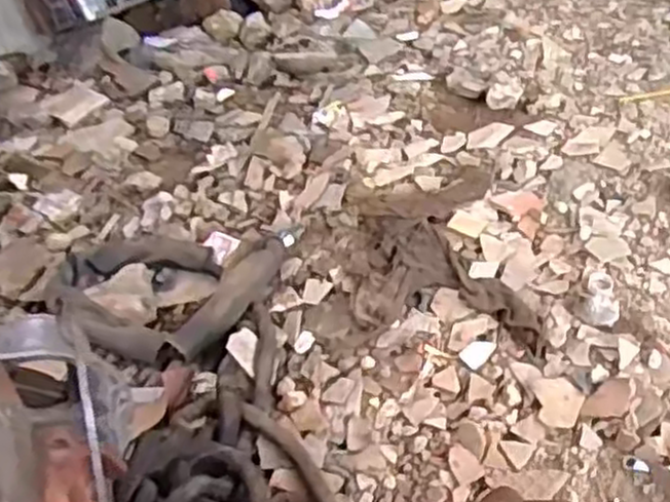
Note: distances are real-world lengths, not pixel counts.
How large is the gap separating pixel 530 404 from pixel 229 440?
1.402ft

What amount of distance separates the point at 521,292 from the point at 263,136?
78.4 centimetres

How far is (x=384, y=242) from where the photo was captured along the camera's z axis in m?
1.416

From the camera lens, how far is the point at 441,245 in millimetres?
1348

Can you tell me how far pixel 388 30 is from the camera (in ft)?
6.933

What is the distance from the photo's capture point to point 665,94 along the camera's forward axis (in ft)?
5.286

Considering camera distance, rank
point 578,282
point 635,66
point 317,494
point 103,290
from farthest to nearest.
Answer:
point 635,66 > point 103,290 > point 578,282 > point 317,494

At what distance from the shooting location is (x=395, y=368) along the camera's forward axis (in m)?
1.225

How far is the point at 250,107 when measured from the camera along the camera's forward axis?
6.325 feet

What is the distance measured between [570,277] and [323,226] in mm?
510

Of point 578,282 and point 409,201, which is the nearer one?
point 578,282

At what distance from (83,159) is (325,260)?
71.3 cm

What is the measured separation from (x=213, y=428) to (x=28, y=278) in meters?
0.598

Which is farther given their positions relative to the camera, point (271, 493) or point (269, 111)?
point (269, 111)

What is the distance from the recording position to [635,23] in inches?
74.15

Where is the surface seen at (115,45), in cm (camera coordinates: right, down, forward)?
(-53.5, -52.8, 219.2)

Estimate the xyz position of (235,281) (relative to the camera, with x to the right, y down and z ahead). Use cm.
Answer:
(-15.5, 5.2, 139.1)

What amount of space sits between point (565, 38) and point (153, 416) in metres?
1.321

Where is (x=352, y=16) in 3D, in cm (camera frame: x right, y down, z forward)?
(6.1, -65.6, 222.6)

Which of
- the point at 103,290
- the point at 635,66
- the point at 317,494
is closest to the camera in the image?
the point at 317,494

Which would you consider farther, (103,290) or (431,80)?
(431,80)

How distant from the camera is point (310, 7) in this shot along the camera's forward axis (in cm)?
229.8

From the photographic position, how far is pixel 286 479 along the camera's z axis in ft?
3.649
